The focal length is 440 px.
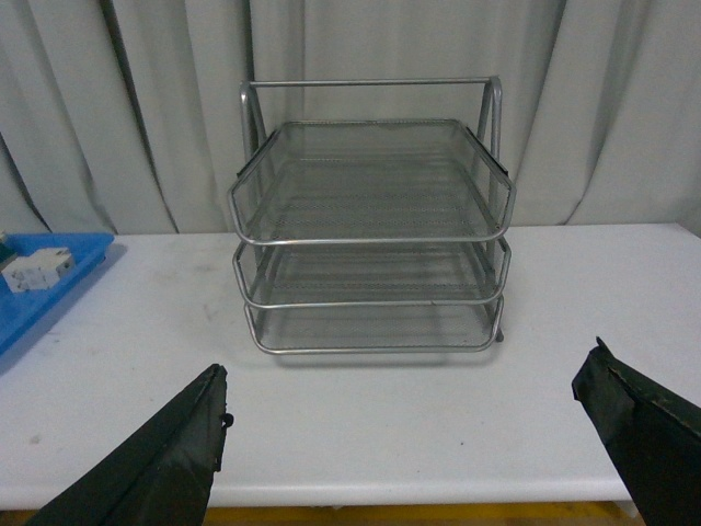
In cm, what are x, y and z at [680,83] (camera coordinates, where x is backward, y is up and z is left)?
(-59.8, 25.5, -45.6)

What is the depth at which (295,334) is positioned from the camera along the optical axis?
52.3cm

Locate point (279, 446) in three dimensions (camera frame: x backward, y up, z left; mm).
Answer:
(-394, -162, 64)

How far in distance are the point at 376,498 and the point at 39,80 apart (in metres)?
0.68

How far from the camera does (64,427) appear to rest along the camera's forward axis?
16.50 inches

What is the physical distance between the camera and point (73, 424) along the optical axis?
42.2cm

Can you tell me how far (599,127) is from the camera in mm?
645

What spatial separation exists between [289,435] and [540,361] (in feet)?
0.92

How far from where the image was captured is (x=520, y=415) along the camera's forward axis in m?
0.41

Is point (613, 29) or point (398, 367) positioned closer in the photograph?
point (398, 367)

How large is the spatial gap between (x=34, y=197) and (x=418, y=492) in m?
0.73

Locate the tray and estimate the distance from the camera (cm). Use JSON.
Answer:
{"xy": [47, 295], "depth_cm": 57.1}

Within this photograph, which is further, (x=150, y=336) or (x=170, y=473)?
(x=150, y=336)

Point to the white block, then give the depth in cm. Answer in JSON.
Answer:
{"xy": [36, 271], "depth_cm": 58.9}

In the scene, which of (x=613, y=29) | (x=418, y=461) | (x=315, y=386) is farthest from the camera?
(x=613, y=29)

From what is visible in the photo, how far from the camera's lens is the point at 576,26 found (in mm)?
561

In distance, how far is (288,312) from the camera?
55.9 cm

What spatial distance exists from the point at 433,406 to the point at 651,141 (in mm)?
536

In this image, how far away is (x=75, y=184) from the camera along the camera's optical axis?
684 millimetres

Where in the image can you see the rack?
[374,186]
